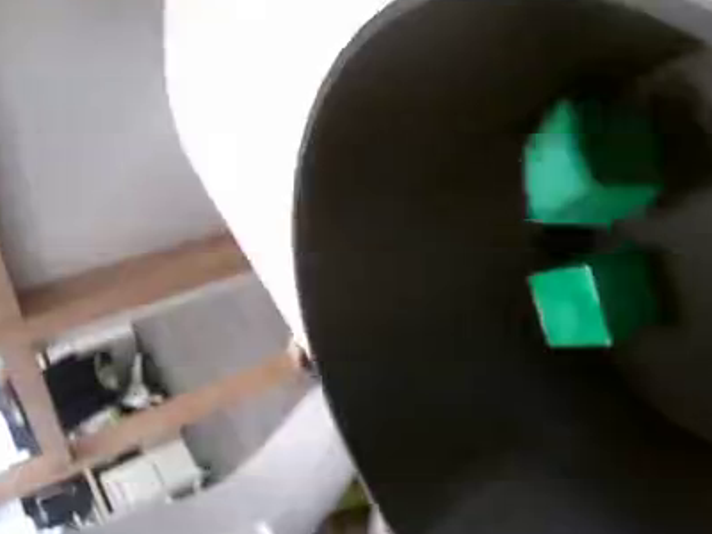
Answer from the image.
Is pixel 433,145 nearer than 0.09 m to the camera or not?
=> no
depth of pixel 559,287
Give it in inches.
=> about 7.0 in
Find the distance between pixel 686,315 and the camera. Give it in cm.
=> about 17.5 cm
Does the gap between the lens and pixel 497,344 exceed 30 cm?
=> no
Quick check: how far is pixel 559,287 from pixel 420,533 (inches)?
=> about 3.0 in
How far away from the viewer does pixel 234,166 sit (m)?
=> about 0.401 m
